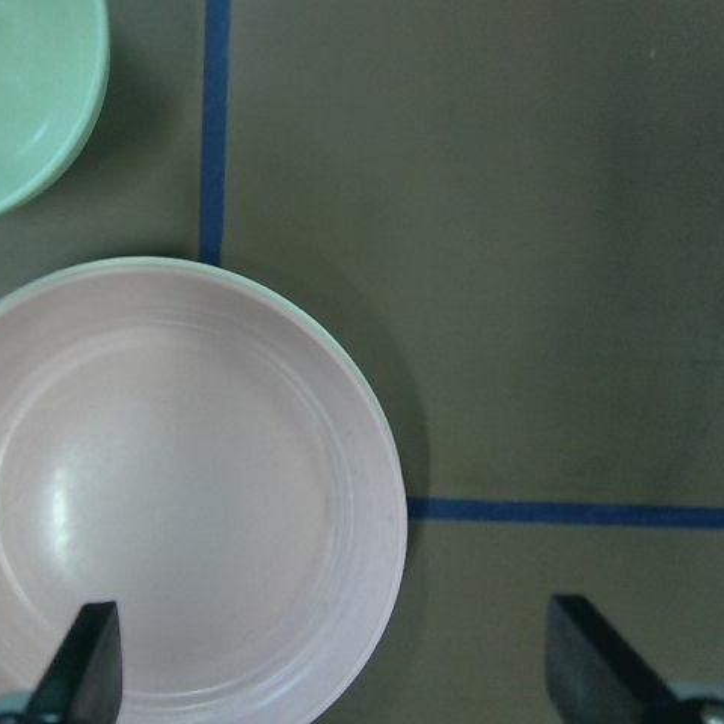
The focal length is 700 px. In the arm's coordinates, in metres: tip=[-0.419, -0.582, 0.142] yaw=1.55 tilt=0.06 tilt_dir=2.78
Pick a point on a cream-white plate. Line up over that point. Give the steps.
Cream-white plate: at (144, 436)
Where the gripper would land: (299, 478)
Gap right in the picture ≈ -0.066 m
Gap up in the picture ≈ 0.021 m
Picture right, in the arm's axes = (cos(yaw), sin(yaw)) = (cos(1.55), sin(1.55)) = (0.021, 1.000)
Picture up, in the arm's axes = (-sin(yaw), cos(yaw)) = (-1.000, 0.021)
Move = gap right × picture right + gap up × picture up = -0.066 × (0.021, 1.000) + 0.021 × (-1.000, 0.021) = (-0.022, -0.066) m
New position = tip + move = (-0.419, -0.582) + (-0.022, -0.066) = (-0.441, -0.648) m
Distance to move = √((-0.022)² + (-0.066)²) = 0.070 m
Lined up before moving (within 0.02 m)? 0.070 ≥ 0.02, so no
